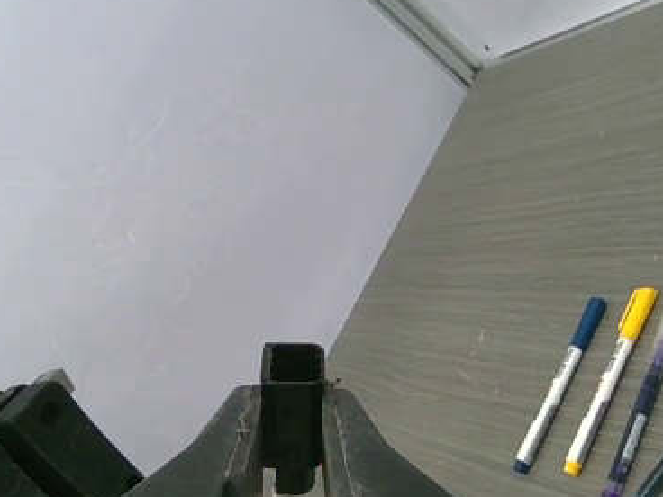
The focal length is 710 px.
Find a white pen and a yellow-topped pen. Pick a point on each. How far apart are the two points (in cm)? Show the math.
White pen: at (593, 312), depth ≈ 51.2 cm
Yellow-topped pen: at (638, 308), depth ≈ 47.7 cm
Gap across the image ≈ 1.7 cm
Depth gap = 51.2 - 47.7 = 3.5 cm
Total distance = sqrt(gap across the image^2 + depth gap^2) = sqrt(1.7^2 + 3.5^2) = 3.9 cm
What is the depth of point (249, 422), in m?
0.119
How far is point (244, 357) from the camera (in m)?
0.840
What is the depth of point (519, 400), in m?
0.538
